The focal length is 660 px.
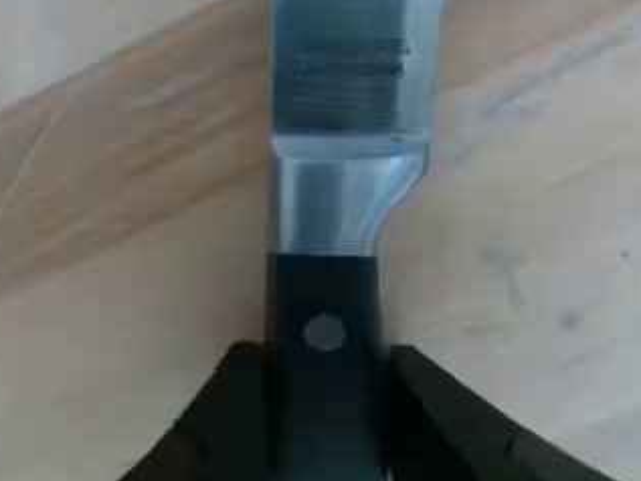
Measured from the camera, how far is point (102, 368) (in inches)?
3.83

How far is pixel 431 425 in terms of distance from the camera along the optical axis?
0.077 meters

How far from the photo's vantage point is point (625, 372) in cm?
10.7

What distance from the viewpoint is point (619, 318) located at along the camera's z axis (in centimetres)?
10.4

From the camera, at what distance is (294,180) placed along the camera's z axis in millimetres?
84

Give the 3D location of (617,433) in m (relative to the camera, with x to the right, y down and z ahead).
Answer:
(0.049, 0.032, 0.111)

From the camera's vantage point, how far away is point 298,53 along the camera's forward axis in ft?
0.265

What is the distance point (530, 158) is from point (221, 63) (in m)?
0.045

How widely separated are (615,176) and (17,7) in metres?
0.085

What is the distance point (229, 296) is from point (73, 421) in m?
0.033

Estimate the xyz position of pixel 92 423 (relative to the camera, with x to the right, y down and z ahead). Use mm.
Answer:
(-36, 29, 100)

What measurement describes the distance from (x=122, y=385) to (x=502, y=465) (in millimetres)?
58

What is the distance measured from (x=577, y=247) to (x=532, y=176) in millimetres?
13

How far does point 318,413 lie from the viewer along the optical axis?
8.9cm

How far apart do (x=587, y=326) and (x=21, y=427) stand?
90 millimetres

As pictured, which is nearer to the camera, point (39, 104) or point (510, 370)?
point (39, 104)

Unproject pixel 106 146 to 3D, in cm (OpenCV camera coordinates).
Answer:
(-2.9, -1.3, 8.7)

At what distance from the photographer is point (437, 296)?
101 millimetres

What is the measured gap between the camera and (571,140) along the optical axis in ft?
0.312
